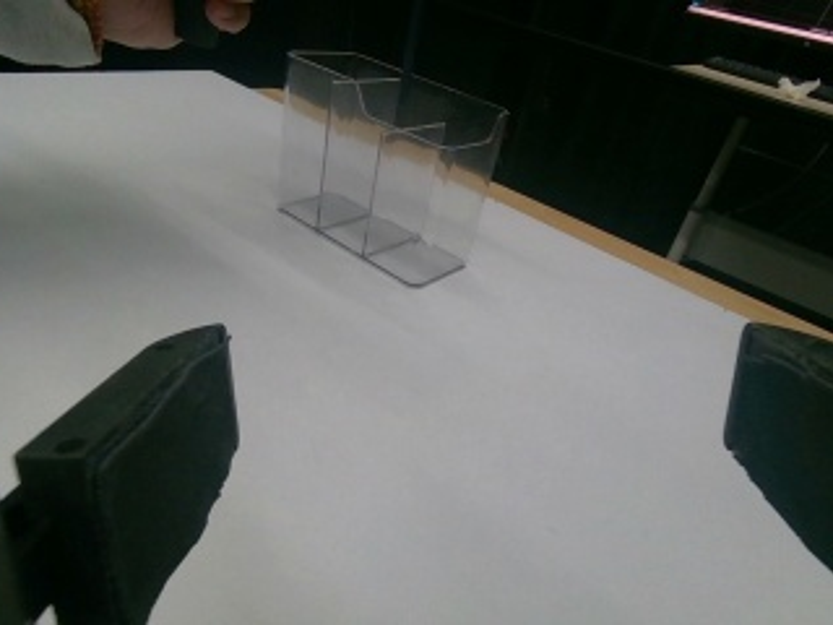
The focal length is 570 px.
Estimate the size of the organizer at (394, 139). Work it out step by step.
Physical span ≈ 13.3 cm
Opposite edges: (283, 131), (480, 205)
Span in pixels = √((480 - 283)² + (205 - 131)²) = 210 px
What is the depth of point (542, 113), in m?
1.601
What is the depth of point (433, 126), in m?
0.343
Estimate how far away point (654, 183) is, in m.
1.678
